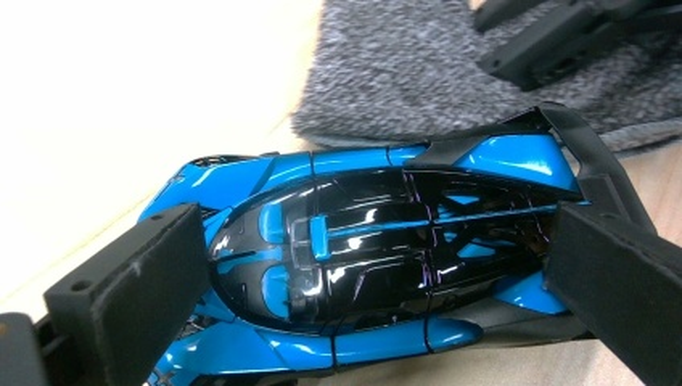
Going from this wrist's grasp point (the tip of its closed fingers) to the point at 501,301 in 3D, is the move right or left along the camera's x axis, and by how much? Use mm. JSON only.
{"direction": "right", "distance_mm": 32}

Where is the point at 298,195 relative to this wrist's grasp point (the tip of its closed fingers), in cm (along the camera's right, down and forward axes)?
(-2.2, -0.7, -1.3)

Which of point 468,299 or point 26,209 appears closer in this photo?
point 468,299

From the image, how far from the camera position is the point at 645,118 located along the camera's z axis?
12.3cm

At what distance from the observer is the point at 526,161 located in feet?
0.347

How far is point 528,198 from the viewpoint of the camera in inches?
3.93

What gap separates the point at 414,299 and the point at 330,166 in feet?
0.153

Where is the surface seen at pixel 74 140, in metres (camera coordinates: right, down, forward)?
(-0.107, -0.021, 0.139)

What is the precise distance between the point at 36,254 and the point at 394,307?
0.124 metres

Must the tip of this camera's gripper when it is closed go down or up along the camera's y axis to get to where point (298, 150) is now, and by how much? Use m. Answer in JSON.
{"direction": "up", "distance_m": 0.025}

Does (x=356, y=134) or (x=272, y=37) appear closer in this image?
(x=356, y=134)

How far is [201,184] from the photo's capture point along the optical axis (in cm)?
10.5

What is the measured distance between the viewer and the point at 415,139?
0.383ft

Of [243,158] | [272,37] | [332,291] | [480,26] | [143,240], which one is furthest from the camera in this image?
[272,37]

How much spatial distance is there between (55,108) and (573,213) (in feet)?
0.617

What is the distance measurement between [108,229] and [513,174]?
138mm

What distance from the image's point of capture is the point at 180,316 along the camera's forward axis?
0.239 ft

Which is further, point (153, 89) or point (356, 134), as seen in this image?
point (153, 89)

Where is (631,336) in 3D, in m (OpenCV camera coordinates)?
(0.053, 0.026, 0.063)

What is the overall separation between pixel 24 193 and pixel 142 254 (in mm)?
107

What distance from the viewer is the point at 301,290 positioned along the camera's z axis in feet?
0.295

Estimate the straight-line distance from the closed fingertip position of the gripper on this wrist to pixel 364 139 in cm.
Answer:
2.7

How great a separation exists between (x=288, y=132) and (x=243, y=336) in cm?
8.1

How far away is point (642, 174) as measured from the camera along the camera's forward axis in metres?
0.138

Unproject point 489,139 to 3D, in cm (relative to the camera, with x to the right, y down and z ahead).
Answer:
(4.6, -1.7, 10.9)

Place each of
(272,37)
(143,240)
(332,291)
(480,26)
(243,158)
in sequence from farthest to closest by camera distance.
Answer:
(272,37) > (480,26) > (243,158) > (332,291) > (143,240)

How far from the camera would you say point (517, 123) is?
0.112 m
